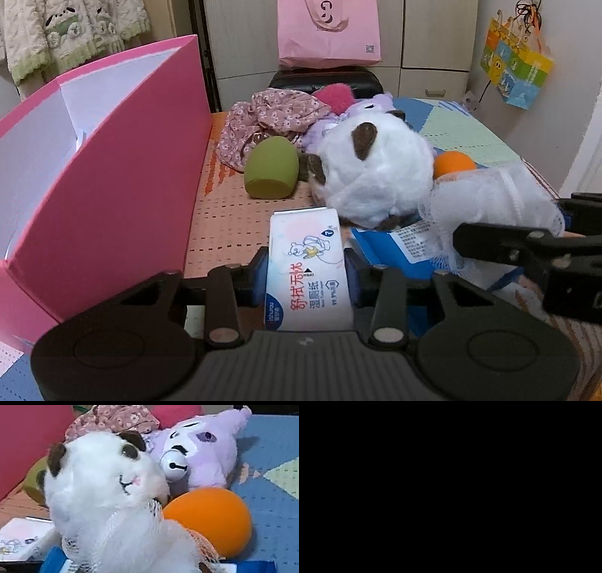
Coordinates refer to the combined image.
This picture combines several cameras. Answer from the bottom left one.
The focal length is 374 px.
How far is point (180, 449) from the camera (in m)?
0.251
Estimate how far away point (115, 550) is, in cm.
12.2
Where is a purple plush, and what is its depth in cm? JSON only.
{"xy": [205, 451], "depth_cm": 24.5}
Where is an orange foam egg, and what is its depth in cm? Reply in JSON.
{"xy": [209, 516], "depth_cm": 18.0}
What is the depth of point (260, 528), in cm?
21.7
